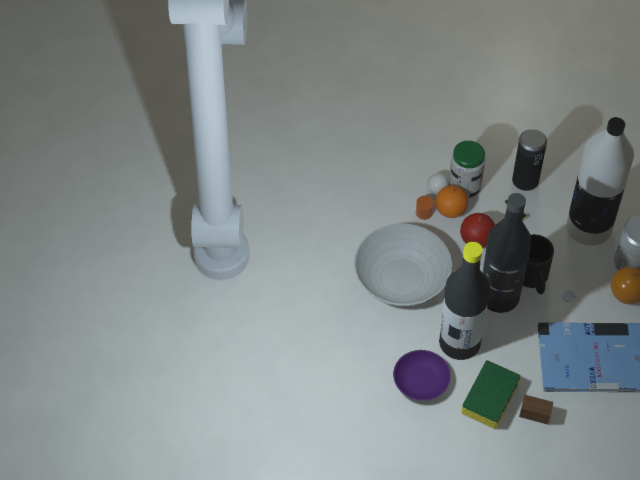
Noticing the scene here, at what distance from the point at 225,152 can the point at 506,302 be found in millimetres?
582

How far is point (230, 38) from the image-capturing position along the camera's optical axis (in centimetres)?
227.1

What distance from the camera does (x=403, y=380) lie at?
2307mm

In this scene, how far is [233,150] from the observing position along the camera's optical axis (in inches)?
103.04

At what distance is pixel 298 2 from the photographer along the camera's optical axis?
284.9cm

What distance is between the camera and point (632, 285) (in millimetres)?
2346

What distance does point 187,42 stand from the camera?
208.7cm

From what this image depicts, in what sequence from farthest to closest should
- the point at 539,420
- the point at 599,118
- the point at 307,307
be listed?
the point at 599,118, the point at 307,307, the point at 539,420

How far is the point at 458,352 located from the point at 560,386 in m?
0.189

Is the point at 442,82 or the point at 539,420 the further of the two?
the point at 442,82

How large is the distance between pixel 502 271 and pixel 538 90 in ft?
1.872

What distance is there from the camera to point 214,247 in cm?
238.9

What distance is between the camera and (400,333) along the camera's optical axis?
7.771ft

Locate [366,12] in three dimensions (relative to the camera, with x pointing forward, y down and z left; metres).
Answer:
(2.828, -0.498, -0.102)

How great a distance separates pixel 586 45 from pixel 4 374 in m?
1.383

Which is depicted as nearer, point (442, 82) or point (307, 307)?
point (307, 307)

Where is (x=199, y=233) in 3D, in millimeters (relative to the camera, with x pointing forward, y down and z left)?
(2348, -12, 219)
